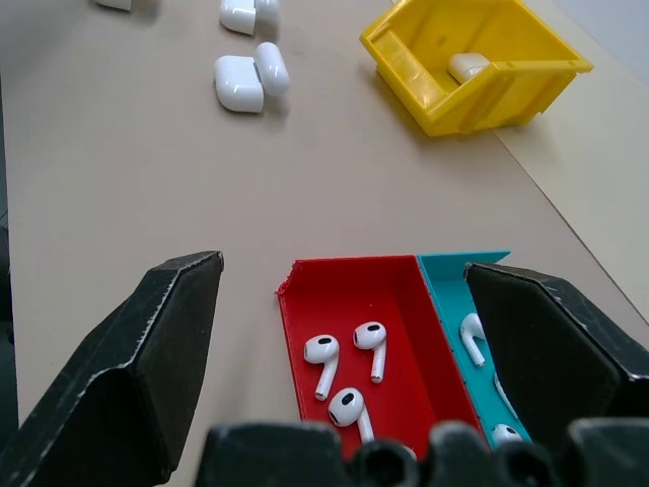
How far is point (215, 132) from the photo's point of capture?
11.04 inches

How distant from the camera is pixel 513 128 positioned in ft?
1.307

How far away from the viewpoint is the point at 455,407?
190 millimetres

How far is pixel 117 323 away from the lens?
0.204ft

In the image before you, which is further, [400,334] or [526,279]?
[400,334]

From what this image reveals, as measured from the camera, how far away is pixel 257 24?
35.0 centimetres

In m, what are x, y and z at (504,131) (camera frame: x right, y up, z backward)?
(0.182, 0.109, -0.391)

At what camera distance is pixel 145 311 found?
0.064 metres

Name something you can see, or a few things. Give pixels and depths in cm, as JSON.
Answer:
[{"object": "tiny glossy white earbuds", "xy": [323, 350], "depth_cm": 19.4}]

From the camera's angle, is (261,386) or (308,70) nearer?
(261,386)

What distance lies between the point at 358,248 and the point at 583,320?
0.193 meters

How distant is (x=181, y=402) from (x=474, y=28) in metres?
0.443

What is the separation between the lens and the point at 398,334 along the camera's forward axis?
0.728ft

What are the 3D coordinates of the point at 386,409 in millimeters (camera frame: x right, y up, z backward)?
(33, -83, -197)

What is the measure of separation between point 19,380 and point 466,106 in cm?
32.3

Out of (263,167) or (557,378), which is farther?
(263,167)

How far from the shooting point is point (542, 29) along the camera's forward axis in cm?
37.0
